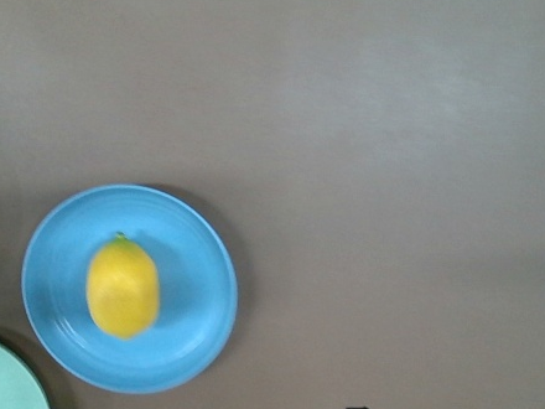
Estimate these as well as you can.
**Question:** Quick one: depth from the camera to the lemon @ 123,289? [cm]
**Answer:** 38.1 centimeters.

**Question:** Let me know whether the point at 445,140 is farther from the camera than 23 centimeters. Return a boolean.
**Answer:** True

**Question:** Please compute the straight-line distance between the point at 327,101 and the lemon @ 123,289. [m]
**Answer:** 0.238 meters.

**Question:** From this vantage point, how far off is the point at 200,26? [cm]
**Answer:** 42.1 centimeters.

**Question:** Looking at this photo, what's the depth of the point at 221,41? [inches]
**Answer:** 16.6 inches.

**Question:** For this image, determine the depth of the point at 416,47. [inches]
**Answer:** 16.8 inches.

